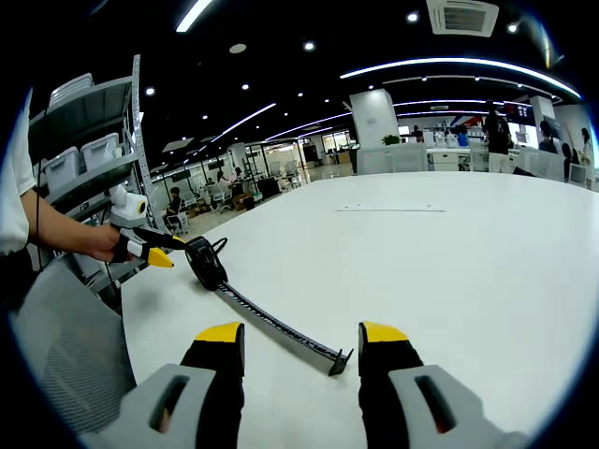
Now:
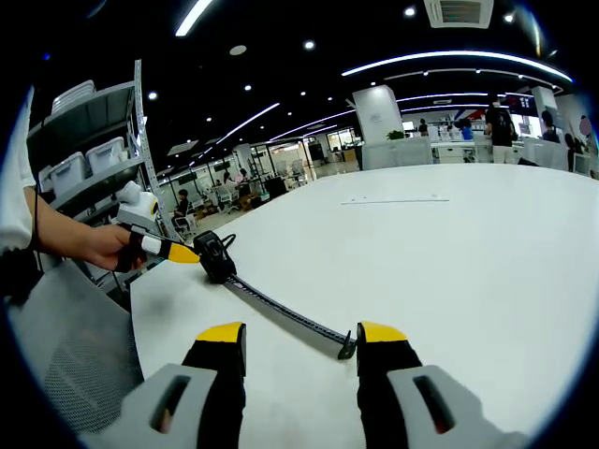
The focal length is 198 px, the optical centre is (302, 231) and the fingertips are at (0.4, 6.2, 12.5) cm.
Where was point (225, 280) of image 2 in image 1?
[216, 287]
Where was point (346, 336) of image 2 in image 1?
[337, 353]
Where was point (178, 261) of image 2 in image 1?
[165, 266]
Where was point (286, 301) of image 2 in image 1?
[278, 313]
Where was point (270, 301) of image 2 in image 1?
[261, 313]
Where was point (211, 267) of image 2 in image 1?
[202, 273]
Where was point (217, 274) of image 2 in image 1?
[208, 281]
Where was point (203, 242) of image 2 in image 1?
[194, 249]
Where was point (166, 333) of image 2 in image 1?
[158, 338]
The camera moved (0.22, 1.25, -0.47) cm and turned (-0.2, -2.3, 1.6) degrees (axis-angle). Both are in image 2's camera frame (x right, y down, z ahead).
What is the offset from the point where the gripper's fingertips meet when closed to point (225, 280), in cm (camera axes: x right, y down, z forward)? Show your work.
Same point in image 1: (216, 287)
Lens distortion: small
Corrected for the turn = (216, 287) rotated by (0.2, 2.3, -1.6) degrees = (227, 288)
Shift in y = 288 − 280 = 8 px, too small to triangulate
Depth ≈ 31.1 cm
Right of the camera ≈ -13.1 cm
Down from the camera ≈ 8.3 cm
From the fingertips = (right, down, depth) − fingertips = (-13.1, 8.3, 31.1) − (0.4, 6.2, 12.5) = (-13.5, 2.1, 18.6) cm
If I closed now, would that point be between the fingertips? no
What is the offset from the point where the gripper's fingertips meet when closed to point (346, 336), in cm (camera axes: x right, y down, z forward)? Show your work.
Same point in image 1: (337, 353)
Lens distortion: too large to triangulate
Depth ≈ 15.0 cm
Right of the camera ≈ 3.7 cm
Down from the camera ≈ 9.0 cm
From the fingertips = (right, down, depth) − fingertips = (3.7, 9.0, 15.0) − (0.4, 6.2, 12.5) = (3.3, 2.8, 2.5) cm
If I closed now, would that point be between the fingertips? no
